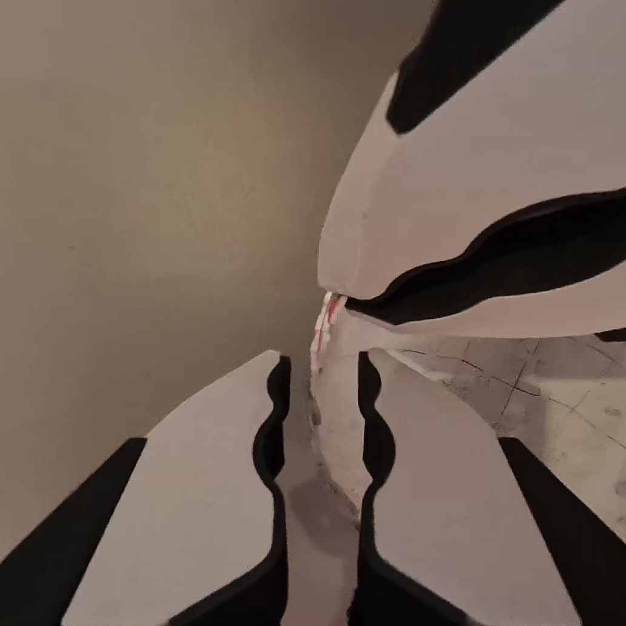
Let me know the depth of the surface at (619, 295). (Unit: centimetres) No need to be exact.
9 cm

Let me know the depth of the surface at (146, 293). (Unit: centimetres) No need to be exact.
22 cm

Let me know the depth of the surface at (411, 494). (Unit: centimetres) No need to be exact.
8 cm

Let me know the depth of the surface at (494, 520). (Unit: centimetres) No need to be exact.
7 cm

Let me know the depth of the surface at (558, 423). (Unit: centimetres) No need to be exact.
17 cm

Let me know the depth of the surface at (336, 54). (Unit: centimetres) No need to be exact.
21 cm

